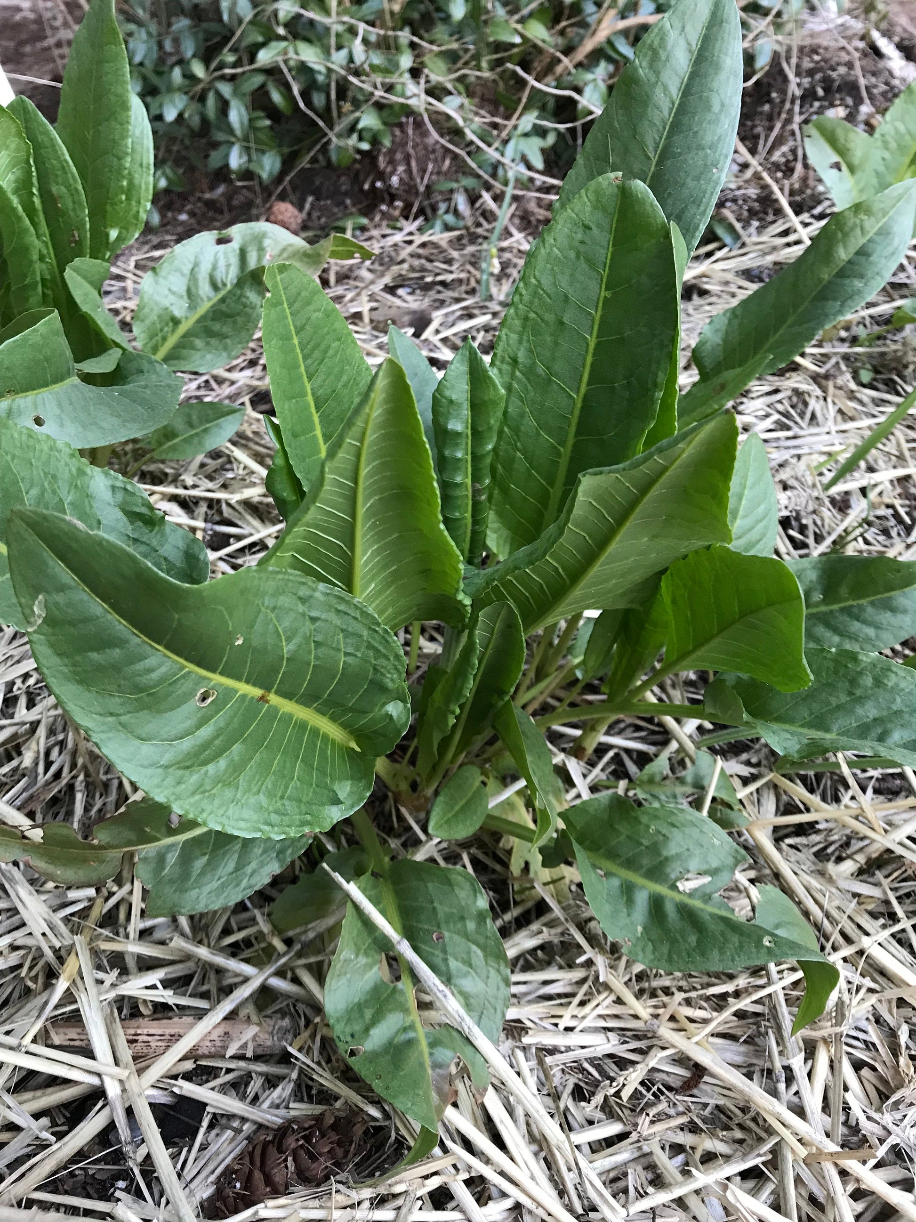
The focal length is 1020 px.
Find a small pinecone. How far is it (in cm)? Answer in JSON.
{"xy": [288, 1161], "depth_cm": 38.1}
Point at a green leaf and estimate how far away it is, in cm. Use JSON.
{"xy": [212, 678], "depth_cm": 31.0}
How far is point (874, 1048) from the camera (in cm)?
44.7
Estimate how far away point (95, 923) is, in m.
0.441
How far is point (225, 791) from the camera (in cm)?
31.8
